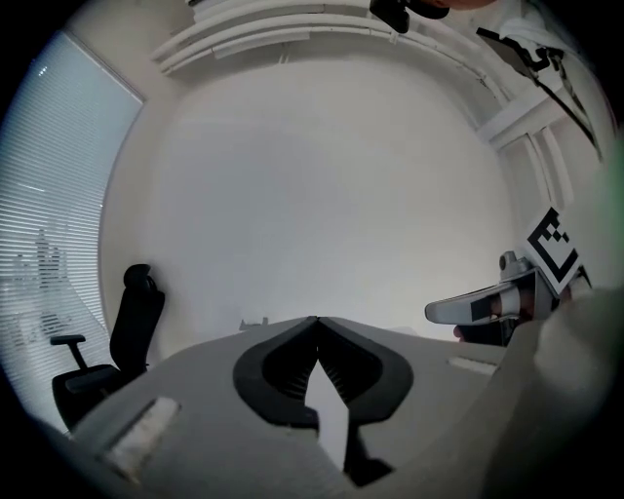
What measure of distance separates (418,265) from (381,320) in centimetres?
30.2

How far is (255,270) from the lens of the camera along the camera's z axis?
2.017 ft

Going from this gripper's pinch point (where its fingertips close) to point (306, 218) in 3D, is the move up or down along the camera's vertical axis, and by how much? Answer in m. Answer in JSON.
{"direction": "up", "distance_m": 0.171}

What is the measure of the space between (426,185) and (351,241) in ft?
1.631

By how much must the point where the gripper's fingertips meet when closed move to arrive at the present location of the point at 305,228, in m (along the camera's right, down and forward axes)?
(-0.037, -0.129, 0.505)

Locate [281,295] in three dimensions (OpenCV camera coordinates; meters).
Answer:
(-0.134, 0.212, 0.608)

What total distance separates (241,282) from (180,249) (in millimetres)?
411

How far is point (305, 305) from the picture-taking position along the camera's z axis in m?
0.604

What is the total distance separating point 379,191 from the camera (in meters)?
0.609

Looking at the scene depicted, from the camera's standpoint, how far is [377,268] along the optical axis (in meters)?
0.598

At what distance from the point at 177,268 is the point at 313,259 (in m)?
0.734

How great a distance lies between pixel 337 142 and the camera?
2.054 ft

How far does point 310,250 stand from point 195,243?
58.5 centimetres

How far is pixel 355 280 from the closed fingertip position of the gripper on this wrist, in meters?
0.527

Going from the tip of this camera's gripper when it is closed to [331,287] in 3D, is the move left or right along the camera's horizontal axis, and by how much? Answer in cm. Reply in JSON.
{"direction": "right", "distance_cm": 6.9}

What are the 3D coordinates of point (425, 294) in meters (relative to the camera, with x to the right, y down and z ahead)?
(0.538, 0.231, 0.583)

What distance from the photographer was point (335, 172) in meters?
0.620

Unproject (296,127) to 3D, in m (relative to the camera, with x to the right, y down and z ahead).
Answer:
(-0.081, -0.620, 0.639)

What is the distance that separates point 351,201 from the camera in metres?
0.612

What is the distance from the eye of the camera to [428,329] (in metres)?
0.575

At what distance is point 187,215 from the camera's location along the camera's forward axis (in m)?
0.641

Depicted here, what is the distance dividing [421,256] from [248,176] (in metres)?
0.900
